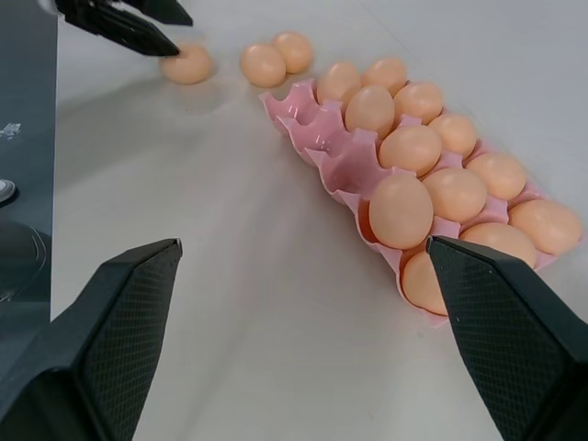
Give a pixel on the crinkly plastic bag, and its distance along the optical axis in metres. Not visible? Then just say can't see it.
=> can't see it
Can you tell me which is farther away, the surface at 291,80 or the surface at 132,302?
=> The surface at 291,80
Range to the lone egg, in metres? No need to be exact. Not visible? Then just say can't see it.
=> 0.35 m
